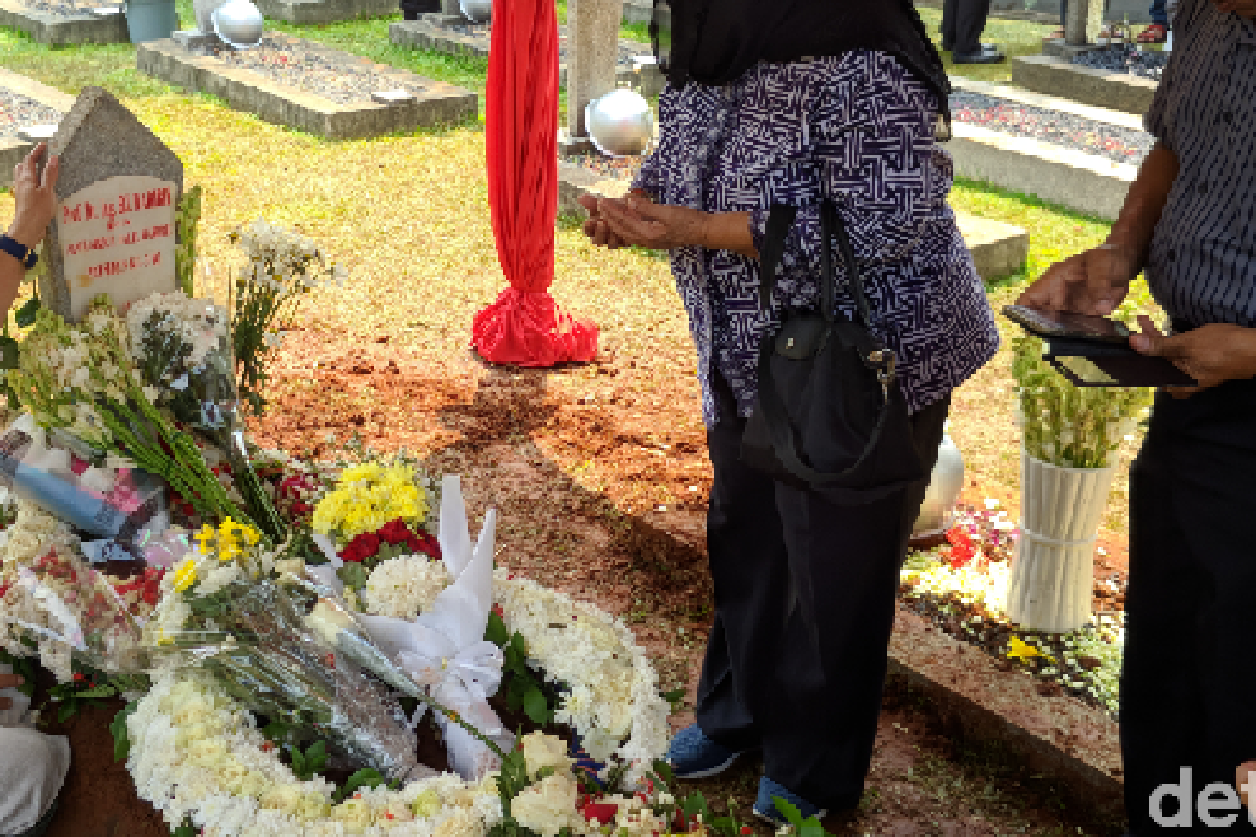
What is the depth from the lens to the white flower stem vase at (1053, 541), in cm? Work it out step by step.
Opposite edges: (1067, 467), (1041, 632)
Real span across the line of sight ≈ 36.3 cm
Span in the image = √((1067 - 1041)² + (632 - 467)²) = 167 px
Focal length ≈ 1540 px
Distance from the camera = focal length × real span / span in the image = 1540 × 36.3 / 167 = 334.7 cm
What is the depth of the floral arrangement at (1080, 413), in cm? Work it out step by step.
Opposite edges: (1011, 341), (1148, 405)
Real span across the line of sight ≈ 31.9 cm
Span in the image = √((1148 - 1011)² + (405 - 341)²) = 151 px
Distance from the camera = focal length × real span / span in the image = 1540 × 31.9 / 151 = 325.3 cm
